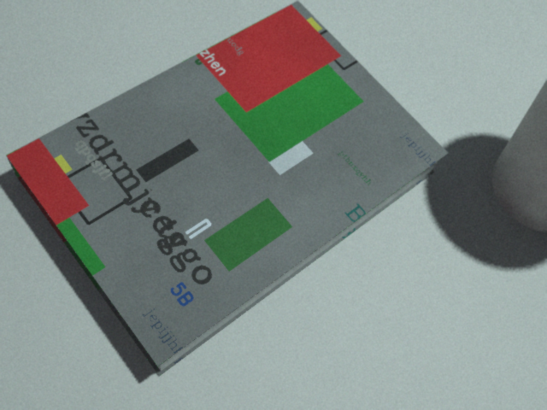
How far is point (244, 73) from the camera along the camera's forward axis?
0.370 m

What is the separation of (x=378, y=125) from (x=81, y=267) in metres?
0.183

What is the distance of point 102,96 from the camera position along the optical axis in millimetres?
378

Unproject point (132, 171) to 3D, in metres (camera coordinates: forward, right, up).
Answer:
(0.332, -0.075, 0.018)

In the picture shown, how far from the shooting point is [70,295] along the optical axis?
1.058 feet

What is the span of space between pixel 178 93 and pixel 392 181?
0.131m

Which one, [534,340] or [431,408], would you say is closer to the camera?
[431,408]

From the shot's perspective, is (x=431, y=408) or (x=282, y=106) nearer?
(x=431, y=408)

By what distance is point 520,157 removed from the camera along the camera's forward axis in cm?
34.5

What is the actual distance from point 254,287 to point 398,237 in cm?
9.8

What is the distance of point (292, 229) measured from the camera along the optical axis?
0.330 metres

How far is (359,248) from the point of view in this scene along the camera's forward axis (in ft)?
1.167

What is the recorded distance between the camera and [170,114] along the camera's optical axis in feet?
1.151

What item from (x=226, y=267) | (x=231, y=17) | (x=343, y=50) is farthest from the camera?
(x=231, y=17)

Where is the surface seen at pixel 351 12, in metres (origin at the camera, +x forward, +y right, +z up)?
(0.434, 0.054, 0.133)

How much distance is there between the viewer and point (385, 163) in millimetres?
355

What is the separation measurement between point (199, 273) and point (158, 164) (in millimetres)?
65

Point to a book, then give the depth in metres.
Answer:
(224,178), 0.338 metres
